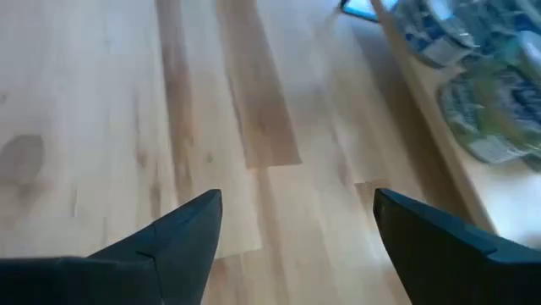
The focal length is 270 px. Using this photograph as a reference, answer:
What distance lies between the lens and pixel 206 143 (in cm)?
16.8

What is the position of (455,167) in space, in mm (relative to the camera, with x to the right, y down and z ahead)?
(143, 11, 217)

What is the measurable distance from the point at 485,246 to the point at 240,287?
0.12 metres

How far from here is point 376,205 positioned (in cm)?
10.6

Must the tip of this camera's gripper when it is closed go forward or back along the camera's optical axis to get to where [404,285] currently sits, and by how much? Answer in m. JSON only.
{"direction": "back", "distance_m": 0.022}

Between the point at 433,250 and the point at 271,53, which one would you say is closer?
the point at 433,250

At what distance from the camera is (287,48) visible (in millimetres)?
242

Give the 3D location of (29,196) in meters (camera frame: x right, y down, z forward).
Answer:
(-0.108, 0.019, 0.118)

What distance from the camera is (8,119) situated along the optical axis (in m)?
0.13

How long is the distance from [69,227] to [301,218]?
0.12 m

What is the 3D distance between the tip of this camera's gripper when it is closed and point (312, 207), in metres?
0.08

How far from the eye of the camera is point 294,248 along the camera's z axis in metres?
0.17

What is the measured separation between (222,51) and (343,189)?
0.14 metres

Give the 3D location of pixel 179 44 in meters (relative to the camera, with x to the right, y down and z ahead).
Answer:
(-0.067, -0.075, 0.190)

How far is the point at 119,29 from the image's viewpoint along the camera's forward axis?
0.17 m

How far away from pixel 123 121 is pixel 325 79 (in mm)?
170

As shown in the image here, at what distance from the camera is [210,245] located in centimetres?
9.3

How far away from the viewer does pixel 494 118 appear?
0.649 ft

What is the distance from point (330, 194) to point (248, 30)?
14.9 cm

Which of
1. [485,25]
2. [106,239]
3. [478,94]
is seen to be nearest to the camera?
[106,239]

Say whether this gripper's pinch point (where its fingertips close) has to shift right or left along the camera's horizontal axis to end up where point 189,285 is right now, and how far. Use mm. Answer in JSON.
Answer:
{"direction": "left", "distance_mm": 35}

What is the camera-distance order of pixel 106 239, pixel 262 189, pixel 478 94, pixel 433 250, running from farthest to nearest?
1. pixel 478 94
2. pixel 262 189
3. pixel 106 239
4. pixel 433 250

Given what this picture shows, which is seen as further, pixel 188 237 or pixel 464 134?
pixel 464 134

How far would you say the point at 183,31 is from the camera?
0.20 m

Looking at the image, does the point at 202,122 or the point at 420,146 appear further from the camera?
the point at 420,146

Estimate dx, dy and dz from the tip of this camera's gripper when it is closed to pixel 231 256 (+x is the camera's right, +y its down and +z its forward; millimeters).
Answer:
(-35, 37, 38)

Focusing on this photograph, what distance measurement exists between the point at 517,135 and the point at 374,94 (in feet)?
0.39
